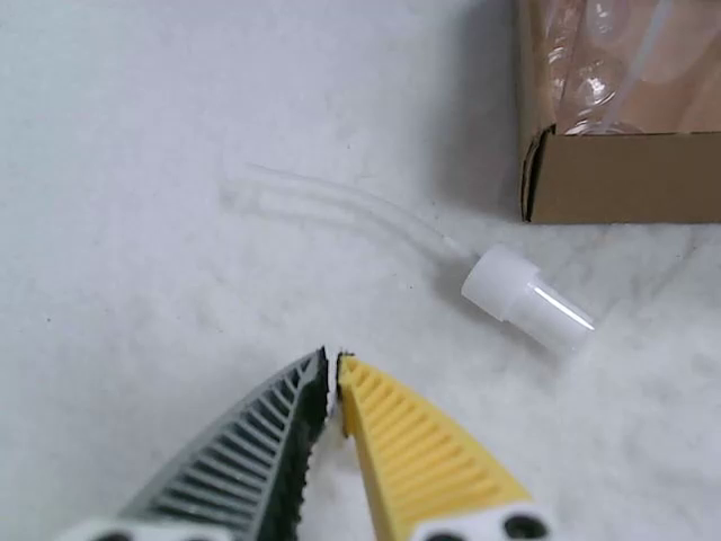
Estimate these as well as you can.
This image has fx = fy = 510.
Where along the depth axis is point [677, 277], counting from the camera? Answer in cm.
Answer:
About 17.4 centimeters.
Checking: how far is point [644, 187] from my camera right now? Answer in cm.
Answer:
About 16.5 centimeters.
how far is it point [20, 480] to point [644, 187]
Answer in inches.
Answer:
About 9.4 inches.
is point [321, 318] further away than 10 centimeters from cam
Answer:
Yes.
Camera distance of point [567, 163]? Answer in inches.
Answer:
About 6.2 inches.
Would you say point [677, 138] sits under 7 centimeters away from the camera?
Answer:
No.
